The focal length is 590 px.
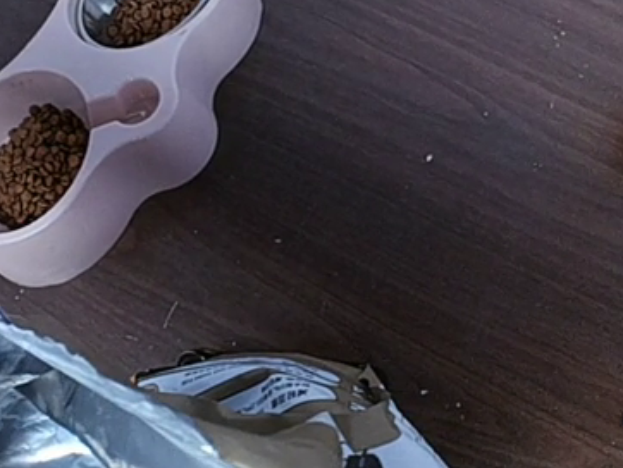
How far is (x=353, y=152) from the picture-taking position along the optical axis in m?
0.386

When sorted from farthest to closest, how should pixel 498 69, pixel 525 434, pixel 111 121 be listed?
pixel 498 69, pixel 111 121, pixel 525 434

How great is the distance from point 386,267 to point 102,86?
0.717ft

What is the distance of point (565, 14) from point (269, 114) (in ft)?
0.804

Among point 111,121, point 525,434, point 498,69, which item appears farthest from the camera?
point 498,69

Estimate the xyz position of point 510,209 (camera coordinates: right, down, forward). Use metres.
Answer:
(0.128, -0.015, 0.362)

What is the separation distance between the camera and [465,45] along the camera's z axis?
40.4 centimetres

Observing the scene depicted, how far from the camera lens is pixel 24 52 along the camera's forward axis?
1.247ft

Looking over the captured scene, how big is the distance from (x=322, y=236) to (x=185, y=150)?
105 millimetres

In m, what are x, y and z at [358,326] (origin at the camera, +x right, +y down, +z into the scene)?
(0.028, 0.056, 0.350)

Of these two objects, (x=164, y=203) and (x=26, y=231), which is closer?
(x=26, y=231)

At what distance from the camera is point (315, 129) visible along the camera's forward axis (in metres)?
0.394

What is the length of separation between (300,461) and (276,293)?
11.00 inches

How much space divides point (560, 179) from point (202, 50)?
259 millimetres

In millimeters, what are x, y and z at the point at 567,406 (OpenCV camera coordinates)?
(152, 108, 320)

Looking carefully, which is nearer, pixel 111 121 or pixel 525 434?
pixel 525 434

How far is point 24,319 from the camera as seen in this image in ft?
1.214

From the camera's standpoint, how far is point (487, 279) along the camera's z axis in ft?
1.148

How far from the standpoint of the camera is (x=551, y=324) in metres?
0.336

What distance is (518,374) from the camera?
0.330m

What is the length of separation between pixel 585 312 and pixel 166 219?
0.913 feet

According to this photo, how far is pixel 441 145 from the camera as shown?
0.381 meters

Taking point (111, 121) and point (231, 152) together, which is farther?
point (231, 152)
